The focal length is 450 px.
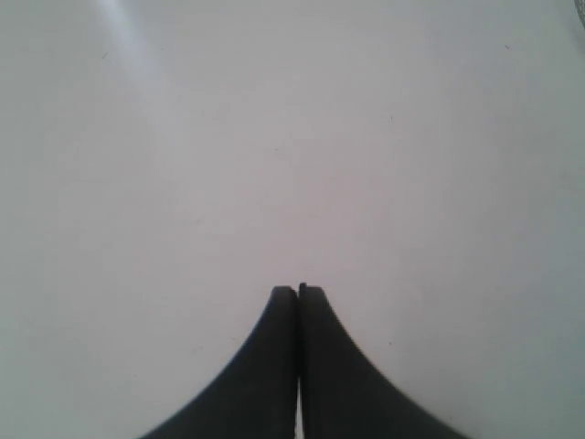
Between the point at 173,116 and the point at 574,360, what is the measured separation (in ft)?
0.982

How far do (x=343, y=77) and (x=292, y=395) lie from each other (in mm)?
317

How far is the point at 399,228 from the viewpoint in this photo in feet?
0.837

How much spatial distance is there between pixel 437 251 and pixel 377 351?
6.6cm

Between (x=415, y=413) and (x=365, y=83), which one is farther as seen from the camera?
(x=365, y=83)

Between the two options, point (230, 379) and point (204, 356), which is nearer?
point (230, 379)

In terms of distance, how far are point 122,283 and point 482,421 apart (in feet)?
0.625

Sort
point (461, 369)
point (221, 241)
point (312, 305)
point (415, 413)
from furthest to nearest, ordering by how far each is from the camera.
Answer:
point (221, 241) → point (461, 369) → point (312, 305) → point (415, 413)

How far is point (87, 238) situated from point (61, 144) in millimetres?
107

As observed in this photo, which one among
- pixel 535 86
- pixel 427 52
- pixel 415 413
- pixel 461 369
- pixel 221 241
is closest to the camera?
pixel 415 413

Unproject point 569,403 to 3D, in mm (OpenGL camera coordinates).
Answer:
(114, -83, -185)

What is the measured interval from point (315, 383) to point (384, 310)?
157mm

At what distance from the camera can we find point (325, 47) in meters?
0.391

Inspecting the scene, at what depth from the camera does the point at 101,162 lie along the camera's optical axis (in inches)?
12.93

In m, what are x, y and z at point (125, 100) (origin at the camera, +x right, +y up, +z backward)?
(-0.138, 0.083, -0.378)

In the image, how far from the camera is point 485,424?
0.185 meters

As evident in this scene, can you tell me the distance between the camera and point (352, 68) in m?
0.365

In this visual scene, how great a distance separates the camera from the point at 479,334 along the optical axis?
209mm

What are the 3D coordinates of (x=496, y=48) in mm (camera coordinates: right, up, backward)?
(161, 119, -357)

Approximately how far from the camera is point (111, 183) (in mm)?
312

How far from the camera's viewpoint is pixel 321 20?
422 millimetres

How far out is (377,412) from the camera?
0.213 feet
